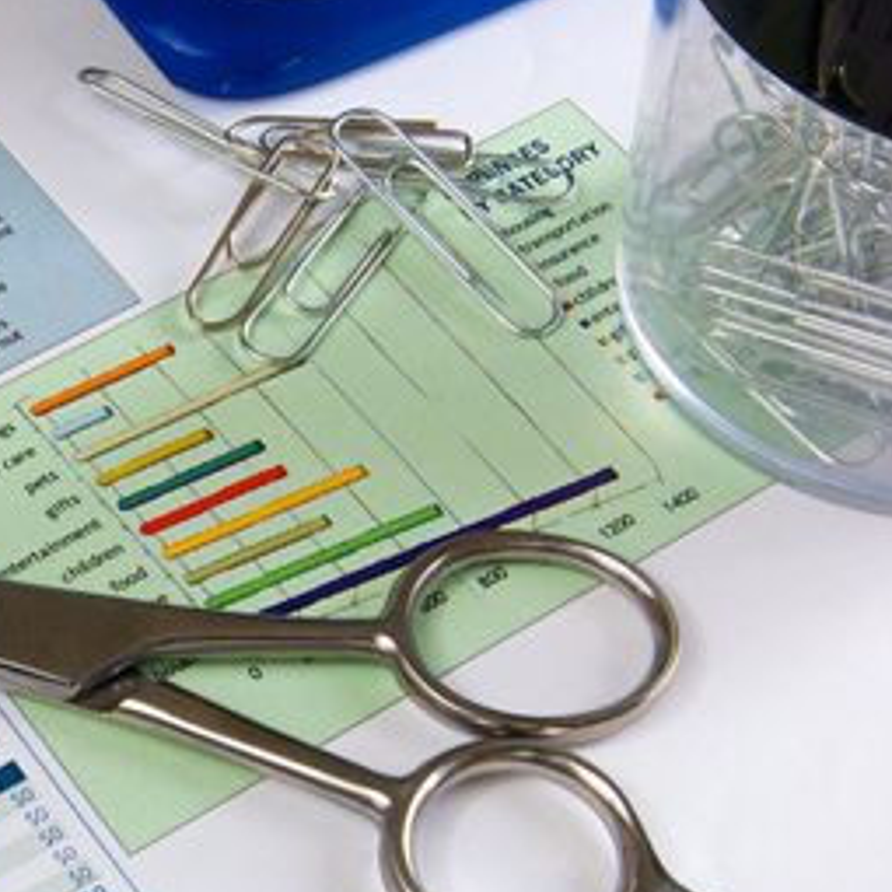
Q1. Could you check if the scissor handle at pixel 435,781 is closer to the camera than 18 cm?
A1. no

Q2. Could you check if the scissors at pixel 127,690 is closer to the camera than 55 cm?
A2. yes

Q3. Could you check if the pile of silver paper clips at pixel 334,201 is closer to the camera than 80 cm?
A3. yes

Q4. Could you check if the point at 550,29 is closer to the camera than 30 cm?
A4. no

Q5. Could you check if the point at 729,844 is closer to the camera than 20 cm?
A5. no

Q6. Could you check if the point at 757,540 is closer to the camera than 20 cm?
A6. no

